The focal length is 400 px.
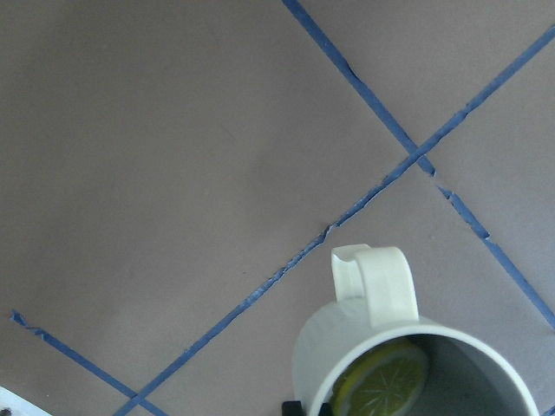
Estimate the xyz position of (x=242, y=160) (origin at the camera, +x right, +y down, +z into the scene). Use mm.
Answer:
(-33, -46, 374)

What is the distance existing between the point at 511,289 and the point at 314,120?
292mm

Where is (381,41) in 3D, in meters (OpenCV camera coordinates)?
(0.090, -0.148, 0.352)

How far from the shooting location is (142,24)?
1.090 feet

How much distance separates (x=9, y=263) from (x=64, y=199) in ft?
0.282

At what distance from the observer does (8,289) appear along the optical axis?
1.284ft

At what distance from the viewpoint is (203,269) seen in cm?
40.4

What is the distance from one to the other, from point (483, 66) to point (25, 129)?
1.348 feet

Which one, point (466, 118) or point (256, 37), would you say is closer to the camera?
point (256, 37)

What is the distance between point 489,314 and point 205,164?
0.353 m

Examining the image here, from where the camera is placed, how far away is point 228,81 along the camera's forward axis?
1.152 feet

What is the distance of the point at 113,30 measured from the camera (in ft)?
1.089

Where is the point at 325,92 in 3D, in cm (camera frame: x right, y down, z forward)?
(4.3, -10.6, 36.1)

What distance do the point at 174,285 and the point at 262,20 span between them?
0.857 ft

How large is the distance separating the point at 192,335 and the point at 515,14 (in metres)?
0.435

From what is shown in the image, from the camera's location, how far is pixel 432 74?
1.194 feet

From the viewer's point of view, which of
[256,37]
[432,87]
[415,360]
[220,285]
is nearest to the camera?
[415,360]

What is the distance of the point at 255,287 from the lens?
415 mm

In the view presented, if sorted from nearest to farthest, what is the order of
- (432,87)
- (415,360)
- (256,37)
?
(415,360) → (256,37) → (432,87)

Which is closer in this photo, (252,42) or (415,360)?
(415,360)

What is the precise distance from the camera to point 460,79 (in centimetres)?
36.8

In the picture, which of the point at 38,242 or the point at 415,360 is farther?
the point at 38,242

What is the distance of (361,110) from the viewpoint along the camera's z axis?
1.210 feet
